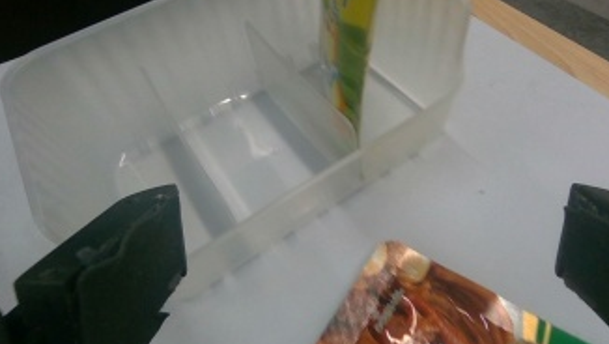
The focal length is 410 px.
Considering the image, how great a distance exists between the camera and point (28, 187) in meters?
0.179

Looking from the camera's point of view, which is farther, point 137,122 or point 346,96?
point 137,122

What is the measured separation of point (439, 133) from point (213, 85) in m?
0.167

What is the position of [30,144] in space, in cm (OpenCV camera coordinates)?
(-13.1, -1.3, 20.5)

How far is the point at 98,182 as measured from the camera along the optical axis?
0.904 feet

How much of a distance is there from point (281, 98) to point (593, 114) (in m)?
0.224

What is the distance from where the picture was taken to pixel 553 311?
20.2 centimetres

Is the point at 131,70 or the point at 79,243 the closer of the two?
the point at 79,243

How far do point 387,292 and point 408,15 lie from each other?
0.179 metres

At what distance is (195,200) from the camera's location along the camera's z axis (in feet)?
0.903

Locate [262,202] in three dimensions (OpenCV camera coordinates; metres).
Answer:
(-0.027, 0.020, 0.267)

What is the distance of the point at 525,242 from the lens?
0.226m

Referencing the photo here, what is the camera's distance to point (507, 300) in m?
0.209

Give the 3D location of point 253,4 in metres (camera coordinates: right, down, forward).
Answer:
(-0.035, -0.116, 0.286)

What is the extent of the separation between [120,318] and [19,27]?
4.189 ft

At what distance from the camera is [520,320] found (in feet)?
0.639

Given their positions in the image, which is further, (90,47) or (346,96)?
(90,47)

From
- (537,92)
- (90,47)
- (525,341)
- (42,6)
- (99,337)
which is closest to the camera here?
(99,337)

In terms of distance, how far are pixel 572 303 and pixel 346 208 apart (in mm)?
135

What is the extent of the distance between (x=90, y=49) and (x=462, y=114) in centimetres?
24.6

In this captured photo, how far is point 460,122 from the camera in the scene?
0.932 feet

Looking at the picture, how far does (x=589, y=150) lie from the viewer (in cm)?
25.6

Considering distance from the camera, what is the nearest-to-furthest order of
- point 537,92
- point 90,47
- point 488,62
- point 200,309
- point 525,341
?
point 525,341
point 200,309
point 90,47
point 537,92
point 488,62
